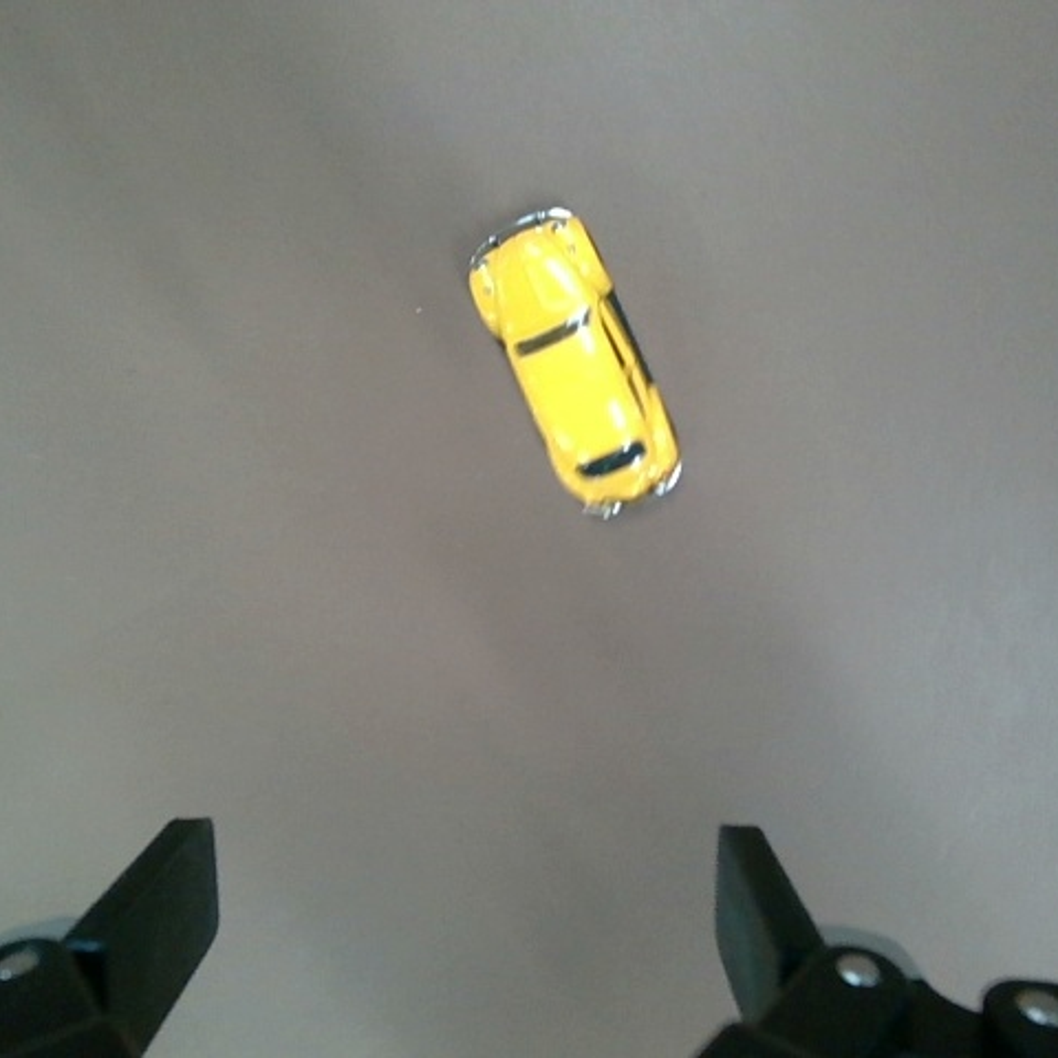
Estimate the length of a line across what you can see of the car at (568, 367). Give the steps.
Actual size ≈ 4.6 cm
Edges: (521, 390), (634, 336)
Size in pixels = √((634 - 521)² + (390 - 336)²) = 125 px
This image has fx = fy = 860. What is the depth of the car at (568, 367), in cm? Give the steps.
Depth = focal length · actual size / size in pixels = 860 · 4.6 / 125 = 31.6 cm
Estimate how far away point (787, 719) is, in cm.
35.7
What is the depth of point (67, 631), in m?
0.398
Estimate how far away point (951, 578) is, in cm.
32.9
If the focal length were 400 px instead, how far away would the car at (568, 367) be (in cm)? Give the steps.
Depth = focal length · actual size / size in pixels = 400 · 4.6 / 125 = 14.7 cm
